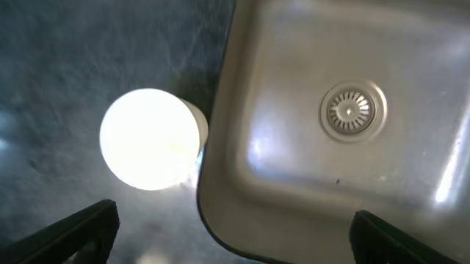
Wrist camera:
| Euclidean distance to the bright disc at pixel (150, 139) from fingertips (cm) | 9.4 |
